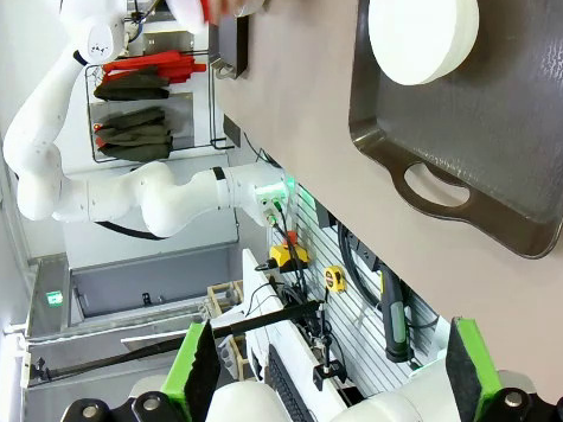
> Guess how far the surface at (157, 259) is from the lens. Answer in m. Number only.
4.371
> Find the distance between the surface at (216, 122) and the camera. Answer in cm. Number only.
455.4
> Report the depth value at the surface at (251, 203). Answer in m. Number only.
1.166
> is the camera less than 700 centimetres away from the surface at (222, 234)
yes
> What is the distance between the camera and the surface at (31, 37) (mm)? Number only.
3225
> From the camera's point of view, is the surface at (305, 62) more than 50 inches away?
no
